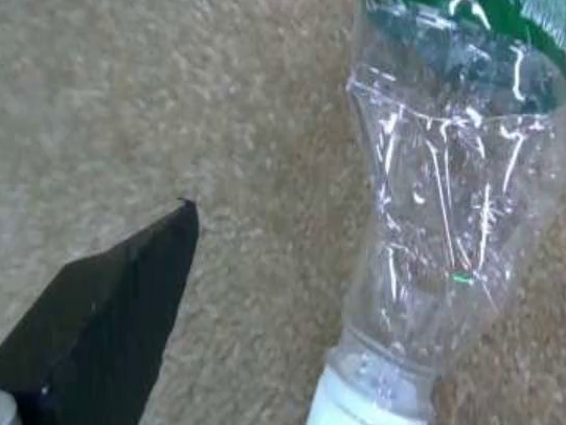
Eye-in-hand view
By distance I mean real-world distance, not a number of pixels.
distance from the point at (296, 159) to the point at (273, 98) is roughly 2.1 cm
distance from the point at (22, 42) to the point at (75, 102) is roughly 3.7 cm
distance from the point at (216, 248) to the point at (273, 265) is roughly 2.2 cm
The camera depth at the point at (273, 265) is 17.8 cm.
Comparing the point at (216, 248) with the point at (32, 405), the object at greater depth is the point at (216, 248).
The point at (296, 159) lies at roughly 18.3 cm from the camera.
